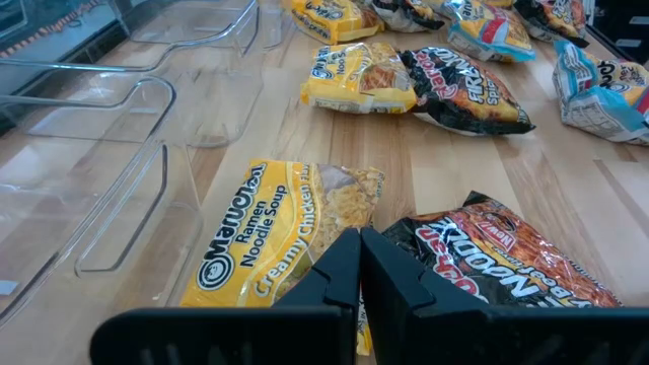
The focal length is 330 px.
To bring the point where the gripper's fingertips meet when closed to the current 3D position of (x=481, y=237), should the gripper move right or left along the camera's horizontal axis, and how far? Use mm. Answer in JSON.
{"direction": "right", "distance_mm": 88}

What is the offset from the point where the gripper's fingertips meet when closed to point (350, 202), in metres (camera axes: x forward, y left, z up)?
(0.118, -0.006, 0.008)

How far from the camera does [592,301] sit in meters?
0.17

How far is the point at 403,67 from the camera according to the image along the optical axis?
0.34m

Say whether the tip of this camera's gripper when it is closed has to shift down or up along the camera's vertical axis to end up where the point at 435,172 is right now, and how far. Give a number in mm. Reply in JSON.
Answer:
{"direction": "up", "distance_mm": 31}

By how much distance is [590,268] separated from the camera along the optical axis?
233 millimetres

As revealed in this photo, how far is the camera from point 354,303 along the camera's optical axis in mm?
61

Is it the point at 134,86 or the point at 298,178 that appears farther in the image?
the point at 134,86

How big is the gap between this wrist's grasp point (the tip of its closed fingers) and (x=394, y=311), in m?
0.04

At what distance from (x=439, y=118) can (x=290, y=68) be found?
212 millimetres

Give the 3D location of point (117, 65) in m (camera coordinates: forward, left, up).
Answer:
(0.432, 0.280, 0.161)

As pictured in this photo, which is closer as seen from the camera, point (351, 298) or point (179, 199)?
point (351, 298)

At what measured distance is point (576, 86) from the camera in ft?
1.15

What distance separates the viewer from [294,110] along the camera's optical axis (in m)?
0.36

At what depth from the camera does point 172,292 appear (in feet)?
0.70

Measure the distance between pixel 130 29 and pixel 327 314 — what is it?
61.4cm

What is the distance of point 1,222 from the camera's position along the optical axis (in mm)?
250

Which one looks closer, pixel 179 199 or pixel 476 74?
pixel 179 199

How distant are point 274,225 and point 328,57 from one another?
0.23 m

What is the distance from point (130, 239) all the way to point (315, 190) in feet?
0.39

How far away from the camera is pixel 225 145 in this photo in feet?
1.05

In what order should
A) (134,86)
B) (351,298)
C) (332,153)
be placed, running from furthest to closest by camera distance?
(134,86), (332,153), (351,298)

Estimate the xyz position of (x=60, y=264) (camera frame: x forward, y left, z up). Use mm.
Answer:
(113, 93, -27)

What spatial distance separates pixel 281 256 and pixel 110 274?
8.6 cm

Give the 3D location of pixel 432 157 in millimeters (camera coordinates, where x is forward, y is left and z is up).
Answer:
(313, -100, 27)

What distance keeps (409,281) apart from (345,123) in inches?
11.54

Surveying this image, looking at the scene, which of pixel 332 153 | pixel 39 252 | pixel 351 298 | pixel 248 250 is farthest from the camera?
pixel 332 153
